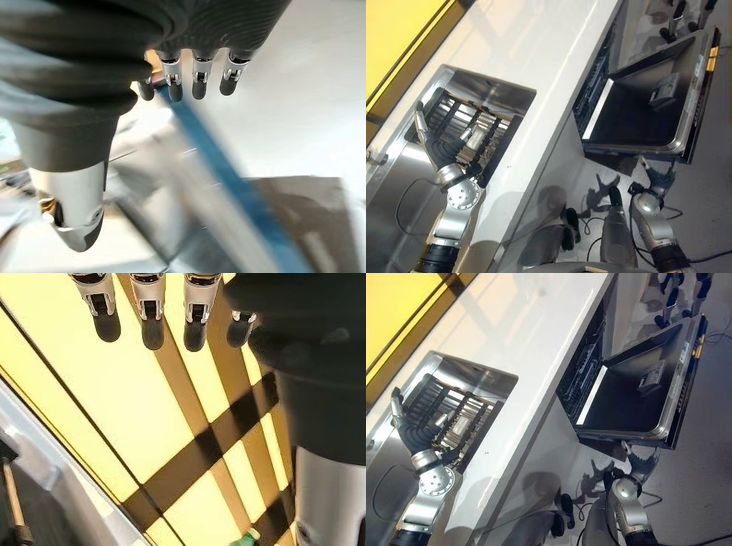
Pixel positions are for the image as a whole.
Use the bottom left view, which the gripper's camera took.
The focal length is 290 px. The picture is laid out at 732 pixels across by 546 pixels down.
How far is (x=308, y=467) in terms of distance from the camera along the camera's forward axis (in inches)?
3.03

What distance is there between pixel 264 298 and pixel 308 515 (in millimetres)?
61

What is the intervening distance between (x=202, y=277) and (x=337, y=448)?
0.104 m

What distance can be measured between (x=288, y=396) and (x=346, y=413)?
12mm

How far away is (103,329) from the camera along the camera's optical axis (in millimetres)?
158

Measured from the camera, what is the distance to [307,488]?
0.265ft

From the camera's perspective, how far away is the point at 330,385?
6.1cm

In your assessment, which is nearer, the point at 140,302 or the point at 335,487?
the point at 335,487

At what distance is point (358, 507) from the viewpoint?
2.92 inches

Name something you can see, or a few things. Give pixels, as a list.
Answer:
- yellow-paned window (108, 390)

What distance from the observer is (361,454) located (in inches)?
2.61

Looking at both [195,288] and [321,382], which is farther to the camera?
[195,288]

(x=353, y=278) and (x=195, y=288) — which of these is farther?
(x=195, y=288)

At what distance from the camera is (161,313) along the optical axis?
17.0 cm

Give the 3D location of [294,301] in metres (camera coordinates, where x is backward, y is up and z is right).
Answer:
(-0.057, 0.021, 0.022)

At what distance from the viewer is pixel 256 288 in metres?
0.061

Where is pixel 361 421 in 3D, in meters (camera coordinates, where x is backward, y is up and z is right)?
(-0.063, -0.002, 0.037)

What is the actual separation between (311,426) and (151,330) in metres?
0.130
